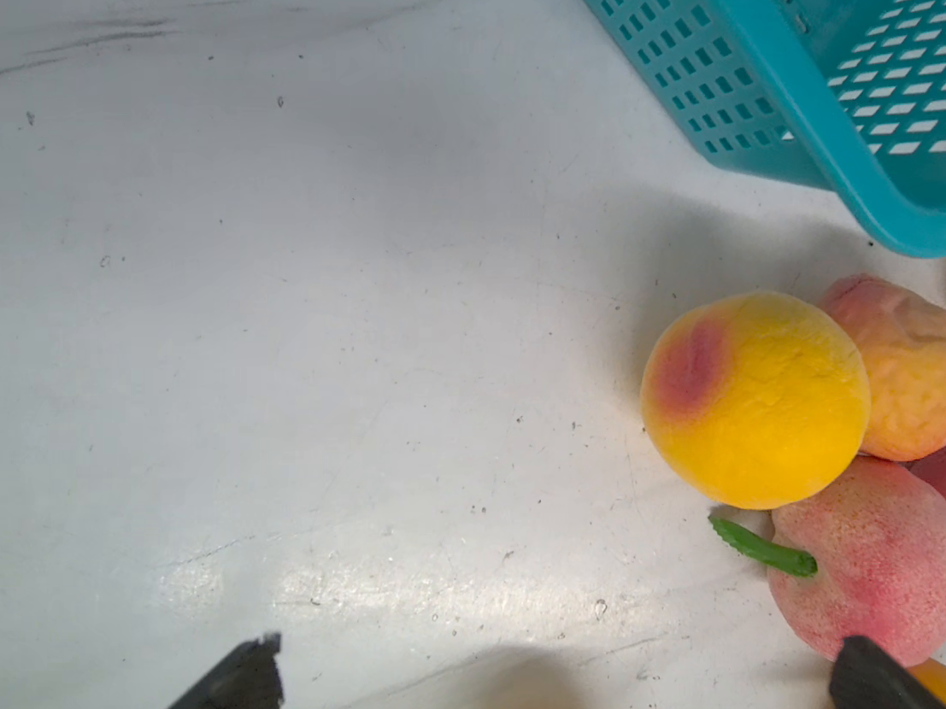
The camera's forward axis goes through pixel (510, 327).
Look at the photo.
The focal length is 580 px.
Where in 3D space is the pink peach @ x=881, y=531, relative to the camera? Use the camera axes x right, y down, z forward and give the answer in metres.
(0.129, 0.069, 0.219)
